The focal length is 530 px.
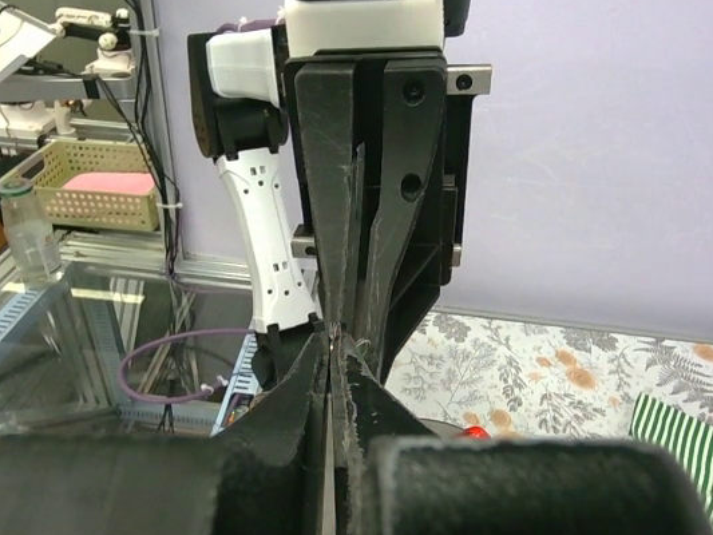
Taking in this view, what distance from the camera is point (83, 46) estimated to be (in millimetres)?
1808

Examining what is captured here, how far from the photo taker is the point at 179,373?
0.712 m

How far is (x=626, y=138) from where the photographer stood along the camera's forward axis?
74.7 cm

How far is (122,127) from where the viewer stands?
1.270 metres

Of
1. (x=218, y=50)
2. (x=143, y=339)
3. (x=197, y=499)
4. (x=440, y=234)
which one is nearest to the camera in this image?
(x=197, y=499)

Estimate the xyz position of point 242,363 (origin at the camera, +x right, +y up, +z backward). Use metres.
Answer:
(-0.159, -0.133, -0.722)

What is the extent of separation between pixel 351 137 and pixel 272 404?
0.117 meters

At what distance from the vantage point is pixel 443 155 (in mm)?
204

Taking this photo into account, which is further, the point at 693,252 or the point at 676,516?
the point at 693,252

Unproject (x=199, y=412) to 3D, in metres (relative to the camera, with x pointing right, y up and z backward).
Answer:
(-0.199, -0.185, -0.654)

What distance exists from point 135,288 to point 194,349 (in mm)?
195

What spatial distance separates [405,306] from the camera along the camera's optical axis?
223mm

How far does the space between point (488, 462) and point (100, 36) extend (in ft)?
6.469

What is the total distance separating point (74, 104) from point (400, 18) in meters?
1.276

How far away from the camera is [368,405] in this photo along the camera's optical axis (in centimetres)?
9.2

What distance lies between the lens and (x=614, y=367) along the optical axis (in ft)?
2.587

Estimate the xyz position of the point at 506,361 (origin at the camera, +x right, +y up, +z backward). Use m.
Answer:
(0.219, -0.139, -0.774)

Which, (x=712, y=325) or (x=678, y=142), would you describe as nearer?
(x=678, y=142)

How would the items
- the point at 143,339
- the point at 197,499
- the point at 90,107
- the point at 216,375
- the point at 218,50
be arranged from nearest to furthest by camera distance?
the point at 197,499 < the point at 218,50 < the point at 216,375 < the point at 143,339 < the point at 90,107

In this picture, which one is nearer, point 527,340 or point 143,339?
point 143,339

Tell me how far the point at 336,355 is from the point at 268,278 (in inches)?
17.24

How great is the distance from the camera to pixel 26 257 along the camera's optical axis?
2.554ft

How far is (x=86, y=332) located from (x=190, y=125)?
13.71 inches
